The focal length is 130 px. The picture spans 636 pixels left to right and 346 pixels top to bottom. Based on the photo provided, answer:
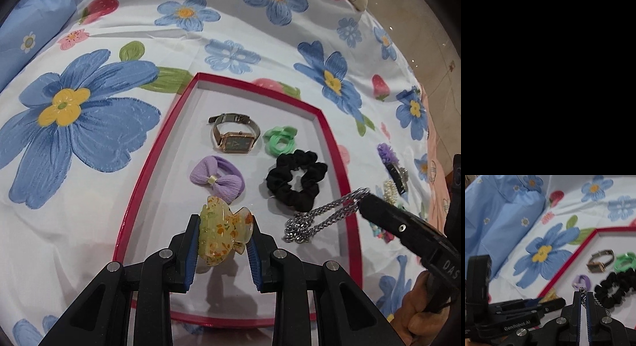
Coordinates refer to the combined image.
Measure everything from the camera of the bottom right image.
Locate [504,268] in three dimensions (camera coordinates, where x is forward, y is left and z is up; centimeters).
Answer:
(58.1, 21.8, -3.6)

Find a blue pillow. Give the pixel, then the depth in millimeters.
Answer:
(495, 219), 732 millimeters

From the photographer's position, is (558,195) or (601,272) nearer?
(601,272)

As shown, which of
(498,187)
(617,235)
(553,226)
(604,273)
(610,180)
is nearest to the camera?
(604,273)

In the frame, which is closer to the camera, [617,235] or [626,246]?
[626,246]

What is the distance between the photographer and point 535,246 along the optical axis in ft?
1.73

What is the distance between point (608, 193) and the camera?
14.82 inches

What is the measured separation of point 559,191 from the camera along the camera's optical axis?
0.58m

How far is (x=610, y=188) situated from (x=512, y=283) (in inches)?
18.99

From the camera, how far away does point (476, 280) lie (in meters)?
0.14

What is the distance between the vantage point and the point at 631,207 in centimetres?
29.9

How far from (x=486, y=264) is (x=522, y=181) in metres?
0.77

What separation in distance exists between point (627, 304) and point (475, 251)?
0.78 metres

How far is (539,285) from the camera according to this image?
0.34m

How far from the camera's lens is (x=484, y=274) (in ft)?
0.48

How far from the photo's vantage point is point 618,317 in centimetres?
15.8

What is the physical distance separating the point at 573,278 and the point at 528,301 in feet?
0.39

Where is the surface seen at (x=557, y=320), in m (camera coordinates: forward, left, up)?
(0.080, -0.003, -0.040)
